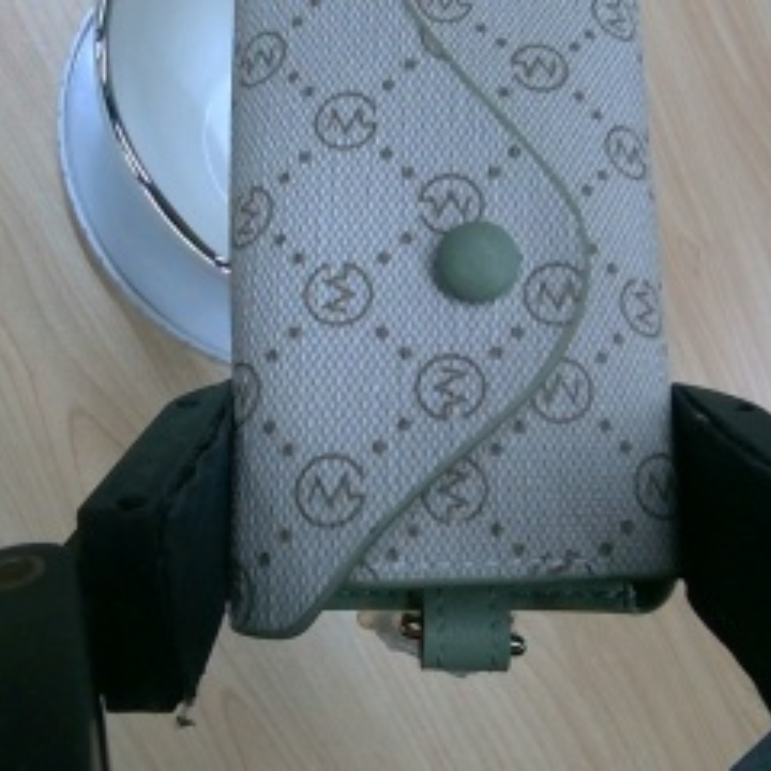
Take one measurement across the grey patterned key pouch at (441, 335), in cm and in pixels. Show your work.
Physical size ~ 5.3 cm
Opposite edges: (236, 335), (660, 335)
Size in pixels = 660 - 236 = 424 px
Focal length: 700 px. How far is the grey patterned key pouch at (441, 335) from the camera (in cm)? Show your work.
Distance = focal length * physical size / size in pixels = 700 * 5.3 / 424 = 8.8 cm
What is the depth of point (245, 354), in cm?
8.6
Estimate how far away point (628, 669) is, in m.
0.321
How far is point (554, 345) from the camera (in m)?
0.086
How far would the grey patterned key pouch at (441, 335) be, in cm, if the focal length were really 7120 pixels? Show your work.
Distance = focal length * physical size / size in pixels = 7120 * 5.3 / 424 = 89.0 cm
